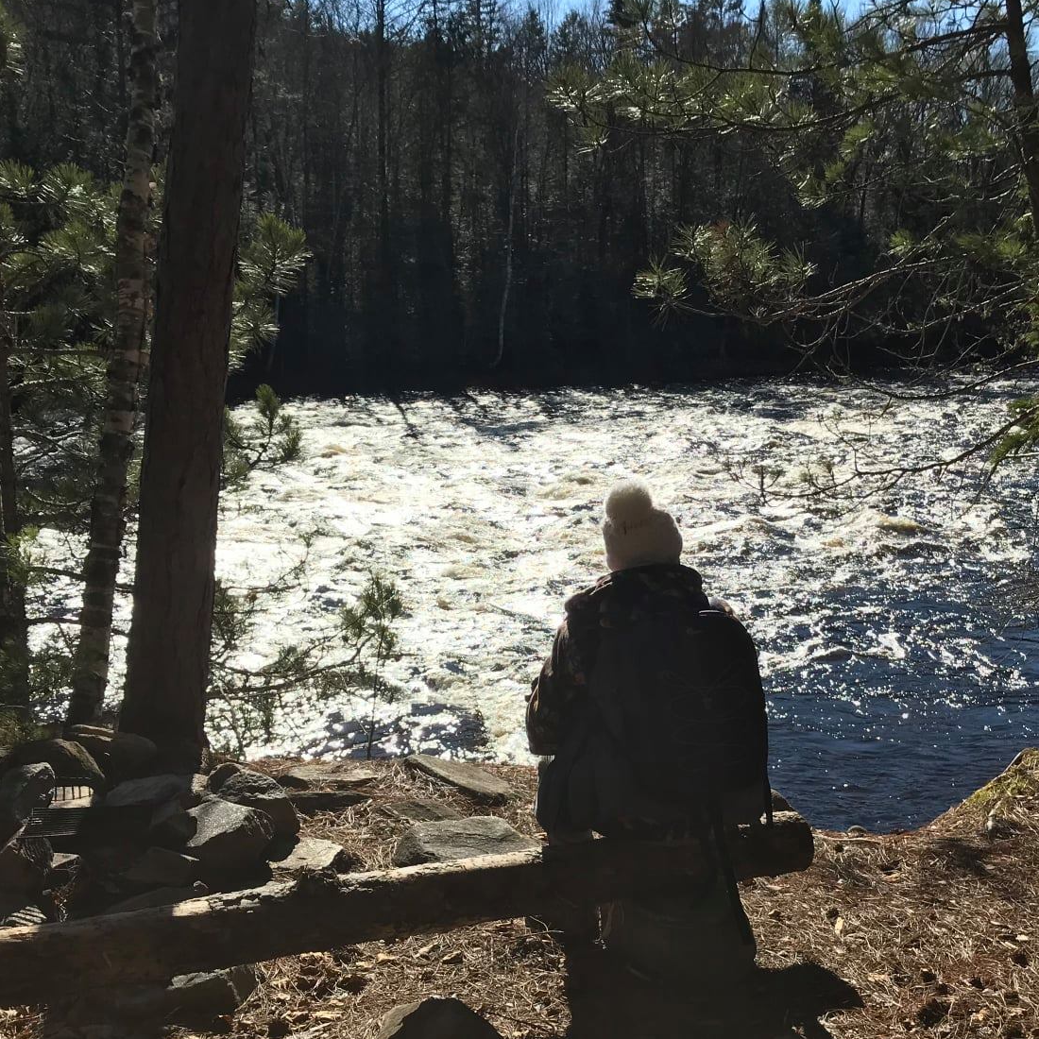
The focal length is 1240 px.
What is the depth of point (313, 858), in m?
4.484
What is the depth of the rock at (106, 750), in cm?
508.6
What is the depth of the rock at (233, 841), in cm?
420.7
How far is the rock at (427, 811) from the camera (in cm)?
548.8
